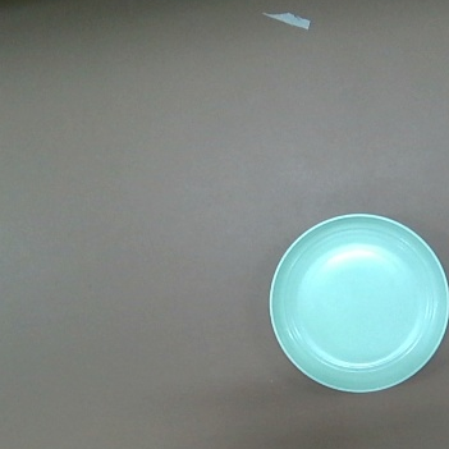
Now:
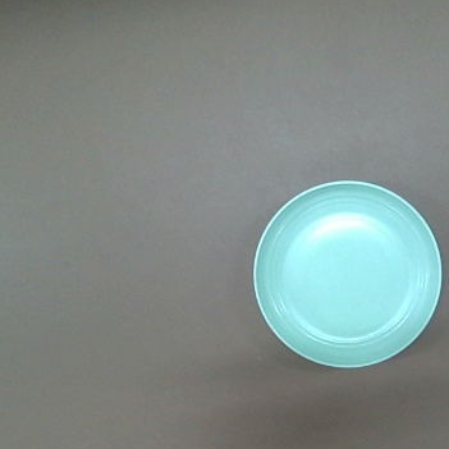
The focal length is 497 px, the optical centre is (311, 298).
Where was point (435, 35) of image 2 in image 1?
[445, 81]
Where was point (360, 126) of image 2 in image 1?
[373, 162]
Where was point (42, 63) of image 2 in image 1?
[77, 98]
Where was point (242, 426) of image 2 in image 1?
[253, 448]
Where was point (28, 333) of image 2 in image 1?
[50, 351]
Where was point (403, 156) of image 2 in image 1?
[414, 192]
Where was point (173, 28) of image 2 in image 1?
[201, 69]
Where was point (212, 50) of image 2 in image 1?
[237, 90]
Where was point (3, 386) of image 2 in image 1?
[22, 403]
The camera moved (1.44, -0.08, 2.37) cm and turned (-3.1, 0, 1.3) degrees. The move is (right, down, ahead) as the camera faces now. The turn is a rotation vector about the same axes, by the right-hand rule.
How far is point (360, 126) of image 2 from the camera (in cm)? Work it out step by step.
In image 1: (373, 162)
Lens distortion: small
With the camera's turn undone = (373, 162) rotated by (3.1, 0, -1.3) degrees = (371, 131)
Parallax in x = 371 − 360 = 11 px
Pixels from centre = 371 − 311 = 60 px
Depth = (focal length × move right − pixels from centre × move ahead) / parallax = (497 × 1.44 − 60 × 2.37) / 11 = (715.68 − 142.2) / 11 = 573.48 / 11 = 52.1 cm
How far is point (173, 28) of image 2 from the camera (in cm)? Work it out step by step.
In image 1: (201, 69)
Lens distortion: small
With the camera's turn undone = (201, 69) rotated by (3.1, 0, -1.3) degrees = (192, 38)
Parallax in x = 192 − 173 = 19 px
Pixels from centre = 192 − 311 = -119 px
Depth = (focal length × move right − pixels from centre × move ahead) / parallax = (497 × 1.44 − (-119) × 2.37) / 19 = (715.68 − (-282.03)) / 19 = 997.71 / 19 = 52.5 cm
